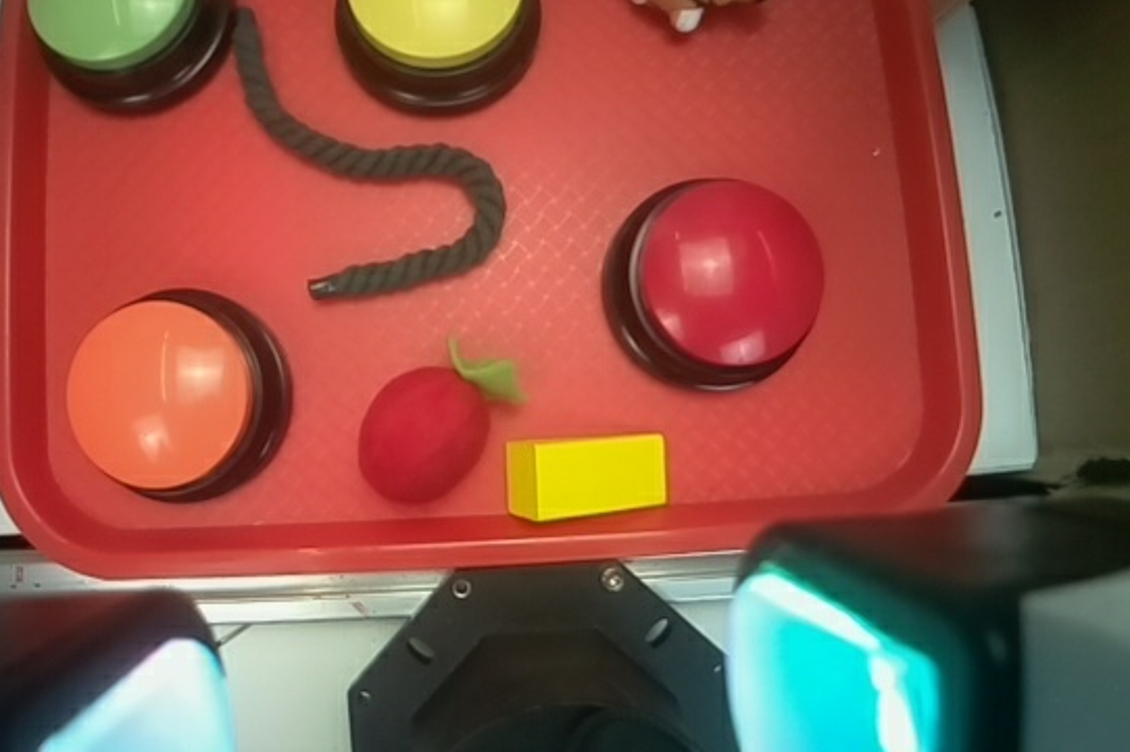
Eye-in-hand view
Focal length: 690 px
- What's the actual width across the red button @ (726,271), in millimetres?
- 76 millimetres
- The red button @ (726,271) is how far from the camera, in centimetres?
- 25.5 centimetres
